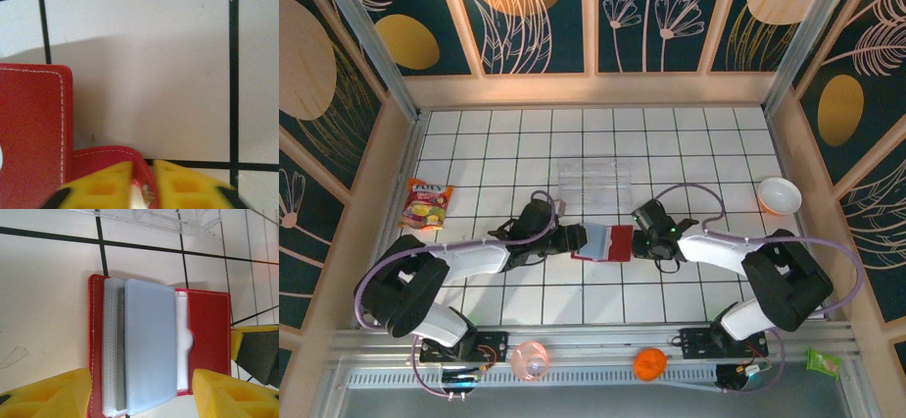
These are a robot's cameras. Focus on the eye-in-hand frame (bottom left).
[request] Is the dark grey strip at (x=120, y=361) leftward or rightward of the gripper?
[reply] Left.
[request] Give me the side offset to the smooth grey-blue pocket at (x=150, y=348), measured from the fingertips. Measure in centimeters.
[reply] 0.8 cm right.
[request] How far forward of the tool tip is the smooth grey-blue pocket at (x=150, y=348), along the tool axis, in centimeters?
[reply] 4.0 cm.
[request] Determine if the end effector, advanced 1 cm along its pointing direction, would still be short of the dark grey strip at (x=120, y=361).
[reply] Yes.
